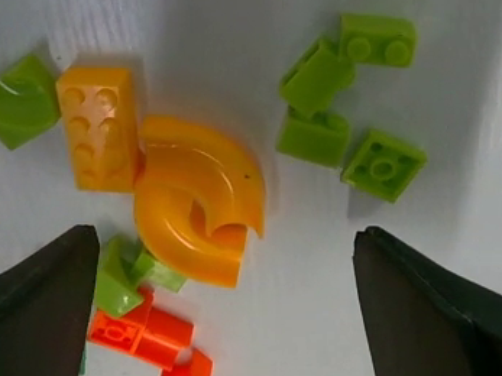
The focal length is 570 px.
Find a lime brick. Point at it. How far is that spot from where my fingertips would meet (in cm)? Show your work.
Where the fingertips would meet: pixel (224, 238), depth ≈ 14.9 cm
Lime brick: pixel (384, 167), depth ≈ 14.4 cm
Forward = object depth - fingertip depth = 14.4 - 14.9 = -0.5 cm
Right of the fingertips ≈ 4.1 cm
Down from the fingertips ≈ -1.9 cm
Total distance = √(forward² + right² + down²) = √((-0.5)² + 4.1² + (-1.9)²) = 4.5 cm
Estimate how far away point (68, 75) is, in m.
0.137
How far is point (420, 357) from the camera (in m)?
0.100
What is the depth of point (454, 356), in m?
0.086
